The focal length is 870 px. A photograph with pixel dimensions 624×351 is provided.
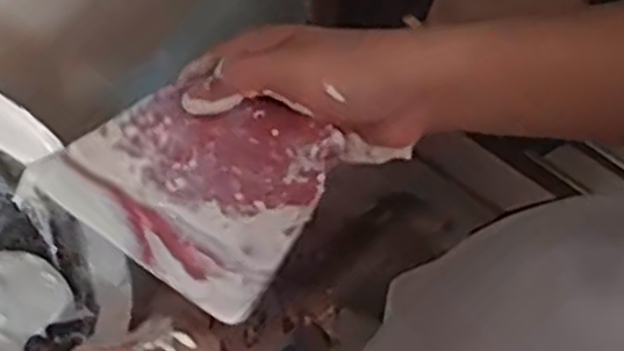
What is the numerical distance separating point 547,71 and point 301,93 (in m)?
0.12

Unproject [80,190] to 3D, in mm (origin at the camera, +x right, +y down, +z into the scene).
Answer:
(-105, 7, 392)

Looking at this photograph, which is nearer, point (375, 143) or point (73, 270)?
point (73, 270)

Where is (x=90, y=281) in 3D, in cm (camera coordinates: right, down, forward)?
(-10.1, 4.8, 39.3)

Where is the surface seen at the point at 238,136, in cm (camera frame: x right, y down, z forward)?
(-3.4, -1.8, 40.6)

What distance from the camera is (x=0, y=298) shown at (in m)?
0.34

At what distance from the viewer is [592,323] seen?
35.2 centimetres

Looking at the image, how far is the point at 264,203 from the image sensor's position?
0.38 meters

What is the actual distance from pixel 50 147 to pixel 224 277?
0.372 feet

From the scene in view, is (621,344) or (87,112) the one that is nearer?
(621,344)

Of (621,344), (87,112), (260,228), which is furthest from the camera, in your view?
(87,112)

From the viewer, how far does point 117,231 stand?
14.81 inches

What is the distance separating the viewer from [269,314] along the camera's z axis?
6.005ft

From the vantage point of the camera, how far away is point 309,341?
1.84m

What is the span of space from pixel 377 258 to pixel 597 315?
1072 mm

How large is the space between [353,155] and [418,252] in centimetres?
98.6

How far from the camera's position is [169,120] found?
0.41 metres

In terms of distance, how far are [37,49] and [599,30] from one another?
0.43 metres

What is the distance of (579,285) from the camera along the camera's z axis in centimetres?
38.5

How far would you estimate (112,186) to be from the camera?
39.4 centimetres

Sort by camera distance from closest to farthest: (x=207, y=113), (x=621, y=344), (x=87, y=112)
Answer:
(x=621, y=344), (x=207, y=113), (x=87, y=112)

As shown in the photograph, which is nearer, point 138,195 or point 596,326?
point 596,326

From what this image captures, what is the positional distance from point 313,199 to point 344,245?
1286 mm
